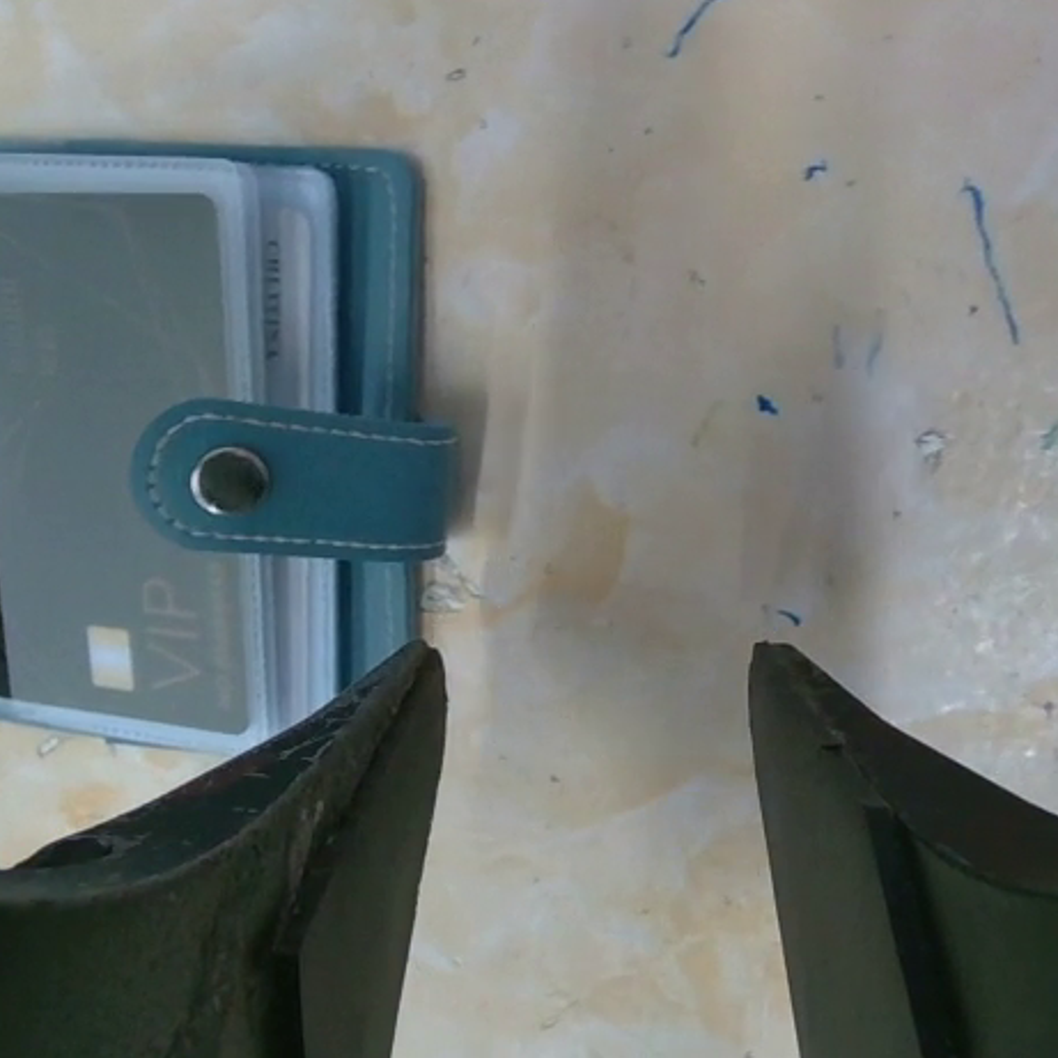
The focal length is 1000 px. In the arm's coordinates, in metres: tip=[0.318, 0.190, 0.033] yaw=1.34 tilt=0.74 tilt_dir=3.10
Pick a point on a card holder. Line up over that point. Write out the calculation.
Card holder: at (115, 285)
Going straight down, the gripper lands at: (620, 629)
Offset right in the image: about -0.076 m
Offset up in the image: about 0.055 m
Image right, in the arm's axes = (cos(yaw), sin(yaw)) = (cos(1.34), sin(1.34)) = (0.229, 0.973)
Image up, in the arm's axes = (-sin(yaw), cos(yaw)) = (-0.973, 0.229)
Move = offset right * image right + offset up * image up = -0.076 * (0.229, 0.973) + 0.055 * (-0.973, 0.229) = (-0.071, -0.061) m
New position = tip + move = (0.318, 0.190) + (-0.071, -0.061) = (0.247, 0.129) m
Length of the move = sqrt((-0.071)^2 + (-0.061)^2) = 0.094 m
Lined up before the move (within 0.02 m)? 0.094 >= 0.02, so no
